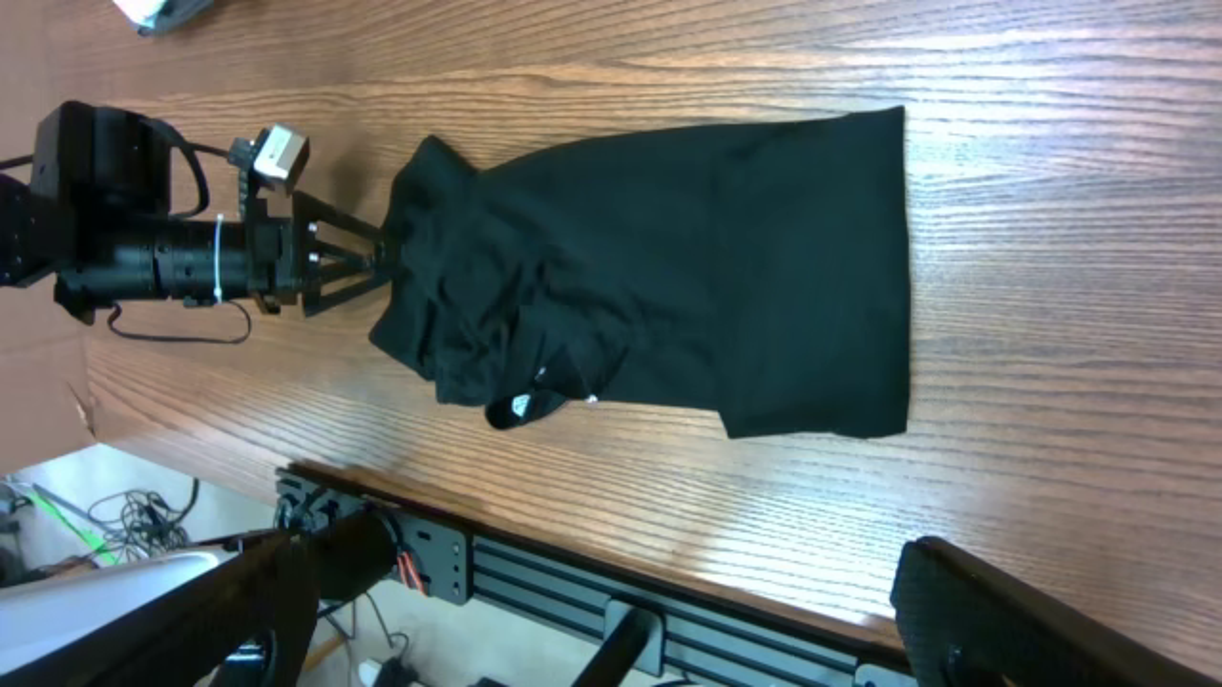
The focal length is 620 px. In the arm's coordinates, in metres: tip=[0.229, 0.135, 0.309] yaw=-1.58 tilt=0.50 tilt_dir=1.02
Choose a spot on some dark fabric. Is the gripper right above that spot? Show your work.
Dark fabric: at (663, 268)
Going straight down, the gripper lands at: (827, 321)
Gap right in the picture ≈ -0.103 m
Gap up in the picture ≈ 0.028 m
Picture right, in the arm's axes = (cos(yaw), sin(yaw)) = (cos(-1.58), sin(-1.58)) = (-0.009, -1.000)
Picture up, in the arm's axes = (-sin(yaw), cos(yaw)) = (1.000, -0.009)
Move = gap right * picture right + gap up * picture up = -0.103 * (-0.009, -1.000) + 0.028 * (1.000, -0.009) = (0.029, 0.103) m
Goal = tip + move = (0.229, 0.135) + (0.029, 0.103) = (0.258, 0.238) m
Distance to move = sqrt(0.029^2 + 0.103^2) = 0.107 m
Lined up (within 0.02 m)? 0.107 >= 0.02, so no
